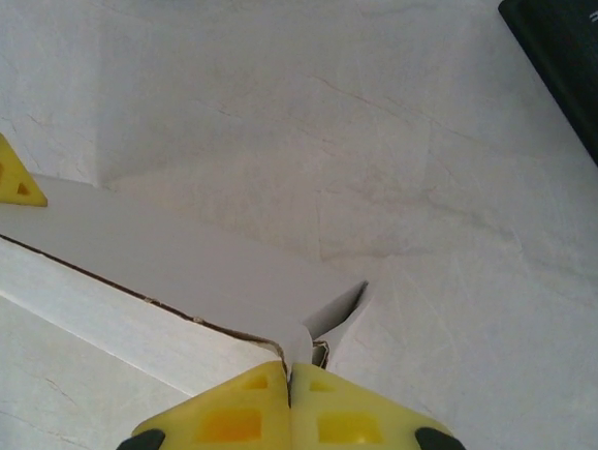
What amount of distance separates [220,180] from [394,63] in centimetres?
12.7

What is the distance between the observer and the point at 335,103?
24.7 cm

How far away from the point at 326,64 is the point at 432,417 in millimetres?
219

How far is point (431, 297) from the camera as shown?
0.238m

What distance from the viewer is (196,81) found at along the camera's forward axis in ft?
0.868

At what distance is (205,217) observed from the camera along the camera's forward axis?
0.266 metres

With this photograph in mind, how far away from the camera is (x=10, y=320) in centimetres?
29.9

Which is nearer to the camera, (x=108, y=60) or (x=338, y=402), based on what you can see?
(x=338, y=402)

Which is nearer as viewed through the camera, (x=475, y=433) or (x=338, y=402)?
(x=338, y=402)

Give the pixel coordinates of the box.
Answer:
(163, 273)

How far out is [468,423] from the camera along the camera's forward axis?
23.5cm

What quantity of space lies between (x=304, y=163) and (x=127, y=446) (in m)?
0.207

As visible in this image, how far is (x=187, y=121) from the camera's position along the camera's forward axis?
0.874 ft

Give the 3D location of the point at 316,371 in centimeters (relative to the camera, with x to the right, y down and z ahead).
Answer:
(0.4, 3.1, 8.4)

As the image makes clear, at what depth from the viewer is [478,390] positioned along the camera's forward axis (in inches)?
9.20

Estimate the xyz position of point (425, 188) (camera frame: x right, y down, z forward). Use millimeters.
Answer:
(72, -21, 237)

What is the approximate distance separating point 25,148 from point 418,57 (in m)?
0.281
